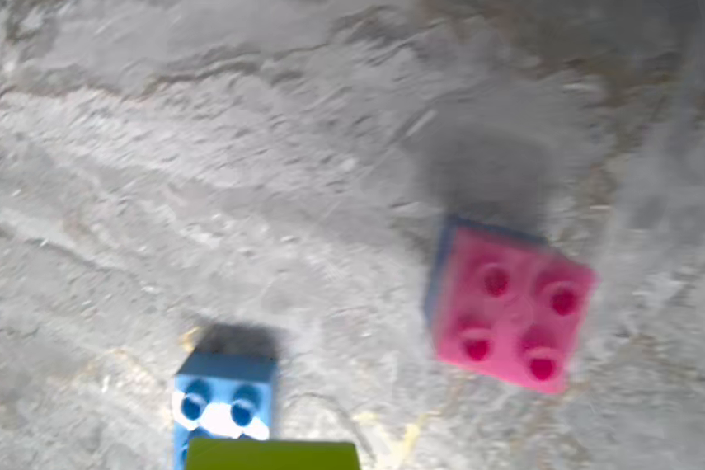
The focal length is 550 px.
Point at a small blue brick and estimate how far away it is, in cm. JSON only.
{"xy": [219, 384], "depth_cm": 17.5}
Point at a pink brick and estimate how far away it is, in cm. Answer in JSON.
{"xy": [516, 292], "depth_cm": 13.7}
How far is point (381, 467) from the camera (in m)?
0.189
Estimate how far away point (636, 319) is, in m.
0.170
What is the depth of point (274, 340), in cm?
18.9
